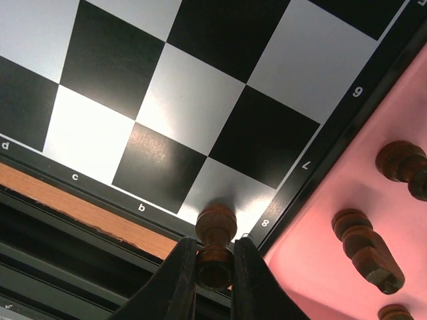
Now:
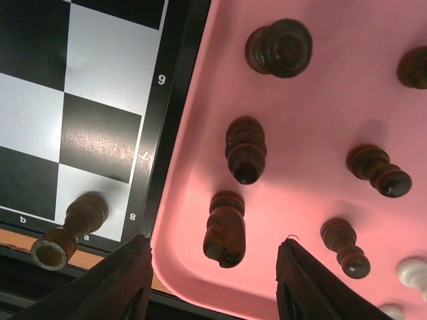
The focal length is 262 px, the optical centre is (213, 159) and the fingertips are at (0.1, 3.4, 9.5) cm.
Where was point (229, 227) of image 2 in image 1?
[382, 252]
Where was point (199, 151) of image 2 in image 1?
[344, 166]
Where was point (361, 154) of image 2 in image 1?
out of view
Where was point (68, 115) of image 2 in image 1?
[239, 110]
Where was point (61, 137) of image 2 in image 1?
[223, 129]
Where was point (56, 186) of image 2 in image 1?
[193, 180]
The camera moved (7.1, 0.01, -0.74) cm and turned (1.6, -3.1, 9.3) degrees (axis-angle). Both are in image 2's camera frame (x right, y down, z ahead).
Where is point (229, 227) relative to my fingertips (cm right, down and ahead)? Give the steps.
Match in image 1: (382, 252)
Lens distortion: small
Corrected for the turn = (382, 252) rotated by (-1.6, 3.1, -9.3) degrees = (419, 233)
Shift in x = 419 - 229 = 190 px
Pixels from centre = 419 - 213 = 206 px
Depth = (focal length * move right - pixels from centre * move ahead) / shift = (262 * 7.1 - 206 * (-0.74)) / 190 = (1860.2 - (-152.44)) / 190 = 2012.64 / 190 = 10.6 cm
Right of the camera = (x - centre x) * depth / focal length = (229 - 213) * 10.6 / 262 = 0.6 cm
Down from the camera = (y - centre y) * depth / focal length = (227 - 159) * 10.6 / 262 = 2.8 cm
From the fingertips = (right, down, depth) - fingertips = (0.6, 2.8, 10.6) - (0.1, 3.4, 9.5) = (0.5, -0.6, 1.1) cm
Between the fingers? maybe
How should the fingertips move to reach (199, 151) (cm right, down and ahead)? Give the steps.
Match in image 1: (344, 166)
Lens distortion: small
Corrected for the turn = (344, 166) rotated by (-1.6, 3.1, -9.3) degrees = (362, 151)
Shift in x = 362 - 199 = 163 px
Pixels from centre = 362 - 213 = 149 px
Depth = (focal length * move right - pixels from centre * move ahead) / shift = (262 * 7.1 - 149 * (-0.74)) / 163 = (1860.2 - (-110.26)) / 163 = 1970.46 / 163 = 12.1 cm
Right of the camera = (x - centre x) * depth / focal length = (199 - 213) * 12.1 / 262 = -0.6 cm
Down from the camera = (y - centre y) * depth / focal length = (151 - 159) * 12.1 / 262 = -0.4 cm
From the fingertips = (right, down, depth) - fingertips = (-0.6, -0.4, 12.1) - (0.1, 3.4, 9.5) = (-0.7, -3.8, 2.6) cm
Between the fingers? no
